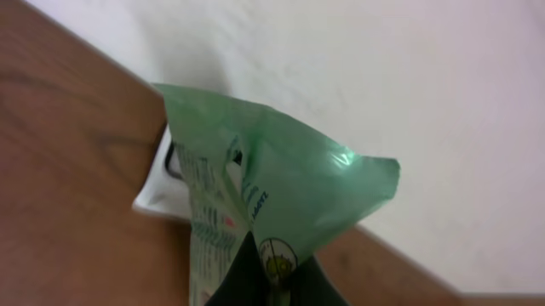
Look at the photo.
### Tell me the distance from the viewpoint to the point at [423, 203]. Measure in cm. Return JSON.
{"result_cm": 43.0}

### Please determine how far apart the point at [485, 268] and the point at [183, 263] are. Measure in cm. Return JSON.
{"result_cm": 60.6}

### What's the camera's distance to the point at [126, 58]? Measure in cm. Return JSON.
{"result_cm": 33.4}

